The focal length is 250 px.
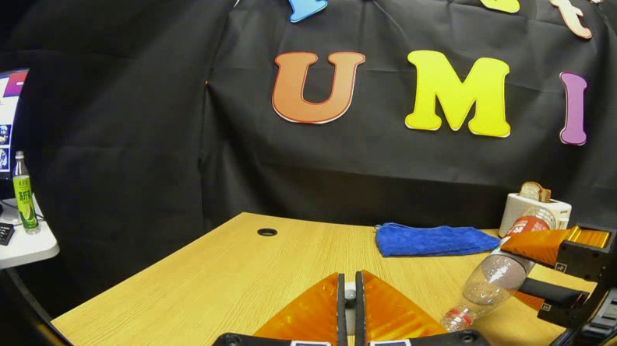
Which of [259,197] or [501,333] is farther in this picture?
[259,197]

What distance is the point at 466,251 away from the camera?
0.458m

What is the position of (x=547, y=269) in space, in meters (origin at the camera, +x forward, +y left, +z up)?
(0.304, -0.510, -0.256)

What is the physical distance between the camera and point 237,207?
2.591 feet

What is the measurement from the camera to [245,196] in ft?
2.562

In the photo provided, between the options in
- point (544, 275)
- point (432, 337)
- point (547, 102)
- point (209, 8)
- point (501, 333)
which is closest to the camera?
point (432, 337)

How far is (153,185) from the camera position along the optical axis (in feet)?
2.041

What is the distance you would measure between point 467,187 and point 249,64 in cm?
81.5

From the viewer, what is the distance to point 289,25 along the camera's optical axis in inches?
29.23

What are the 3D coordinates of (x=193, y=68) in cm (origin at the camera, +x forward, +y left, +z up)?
(69.2, 40.3, 38.9)

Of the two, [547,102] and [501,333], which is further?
[547,102]

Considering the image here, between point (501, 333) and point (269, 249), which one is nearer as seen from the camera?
point (501, 333)

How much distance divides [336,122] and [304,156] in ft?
0.476

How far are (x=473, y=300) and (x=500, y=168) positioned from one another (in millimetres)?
573

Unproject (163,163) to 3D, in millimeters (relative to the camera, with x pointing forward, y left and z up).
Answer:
(648, 439, 29)

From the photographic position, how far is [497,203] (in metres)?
0.556

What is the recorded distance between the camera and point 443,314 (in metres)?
0.261

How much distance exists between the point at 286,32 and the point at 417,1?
1.593ft

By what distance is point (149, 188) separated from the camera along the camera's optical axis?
611 mm

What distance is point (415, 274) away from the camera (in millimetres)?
393

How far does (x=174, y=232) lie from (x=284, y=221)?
0.369 meters

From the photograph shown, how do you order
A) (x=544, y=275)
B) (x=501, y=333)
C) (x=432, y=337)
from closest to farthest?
(x=432, y=337), (x=501, y=333), (x=544, y=275)
